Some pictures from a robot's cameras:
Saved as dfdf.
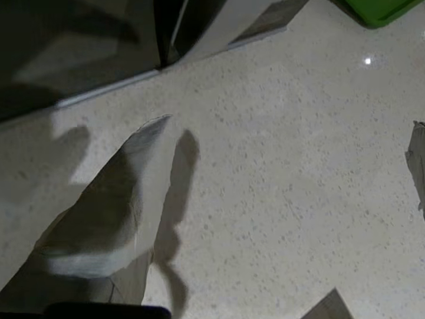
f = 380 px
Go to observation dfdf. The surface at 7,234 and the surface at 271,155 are 18.8 centimeters apart.
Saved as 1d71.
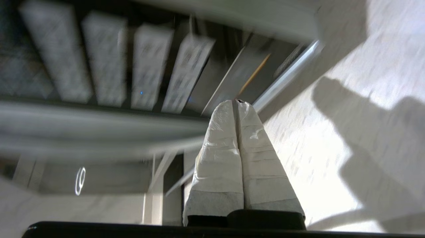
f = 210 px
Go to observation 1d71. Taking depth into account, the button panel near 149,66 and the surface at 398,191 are 13.5 centimeters apart.
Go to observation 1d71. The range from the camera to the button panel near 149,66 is 11.4 centimeters.
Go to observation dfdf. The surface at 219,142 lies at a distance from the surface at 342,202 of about 12.2 centimeters.
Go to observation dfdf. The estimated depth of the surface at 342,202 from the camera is 32.2 centimeters.
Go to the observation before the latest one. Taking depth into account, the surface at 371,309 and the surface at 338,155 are 13.5 centimeters apart.
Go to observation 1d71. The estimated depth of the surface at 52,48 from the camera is 9.9 centimeters.
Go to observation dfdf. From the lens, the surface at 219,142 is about 29.6 centimeters away.
